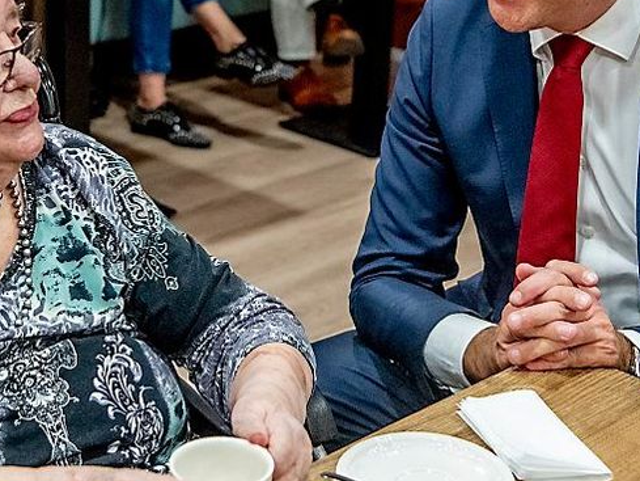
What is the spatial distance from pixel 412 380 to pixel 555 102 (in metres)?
0.44

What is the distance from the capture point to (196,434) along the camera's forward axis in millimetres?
1760

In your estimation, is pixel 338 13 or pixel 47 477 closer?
pixel 47 477

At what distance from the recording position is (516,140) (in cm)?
198

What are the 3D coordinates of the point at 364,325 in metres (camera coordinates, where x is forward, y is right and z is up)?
(2.03, 0.06, -0.12)

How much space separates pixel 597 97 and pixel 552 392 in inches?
20.5

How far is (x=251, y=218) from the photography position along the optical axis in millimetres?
4142

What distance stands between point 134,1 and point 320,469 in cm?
354

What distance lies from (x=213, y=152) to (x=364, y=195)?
0.59m

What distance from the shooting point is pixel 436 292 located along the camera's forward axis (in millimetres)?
2091

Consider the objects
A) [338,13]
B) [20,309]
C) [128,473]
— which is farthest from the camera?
[338,13]

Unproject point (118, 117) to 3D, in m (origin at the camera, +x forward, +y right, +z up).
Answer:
(4.97, -0.71, 0.43)

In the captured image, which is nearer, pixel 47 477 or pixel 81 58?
pixel 47 477

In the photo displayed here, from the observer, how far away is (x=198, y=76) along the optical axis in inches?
216

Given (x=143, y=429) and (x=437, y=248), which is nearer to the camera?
(x=143, y=429)

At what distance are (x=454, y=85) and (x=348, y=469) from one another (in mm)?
766

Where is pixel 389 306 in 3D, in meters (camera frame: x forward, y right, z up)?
(1.99, 0.10, -0.09)

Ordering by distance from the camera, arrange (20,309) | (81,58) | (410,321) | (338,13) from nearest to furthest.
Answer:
1. (20,309)
2. (410,321)
3. (81,58)
4. (338,13)

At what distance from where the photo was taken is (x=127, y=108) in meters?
5.06

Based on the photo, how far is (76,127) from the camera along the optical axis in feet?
12.9

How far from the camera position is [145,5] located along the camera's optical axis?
4.72m

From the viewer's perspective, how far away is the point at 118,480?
130 cm

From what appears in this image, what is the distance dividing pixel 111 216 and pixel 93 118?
3.32 metres
